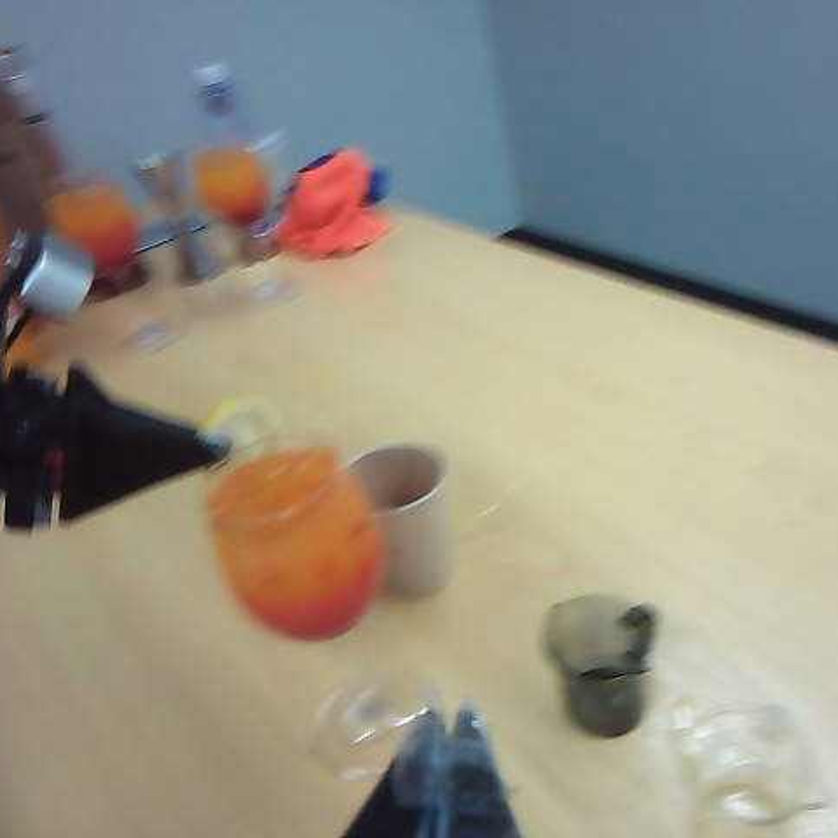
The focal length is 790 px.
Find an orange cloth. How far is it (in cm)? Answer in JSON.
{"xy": [327, 219], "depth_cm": 111.7}
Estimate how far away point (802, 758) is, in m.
0.437
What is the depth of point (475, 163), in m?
2.528
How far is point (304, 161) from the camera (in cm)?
212.8
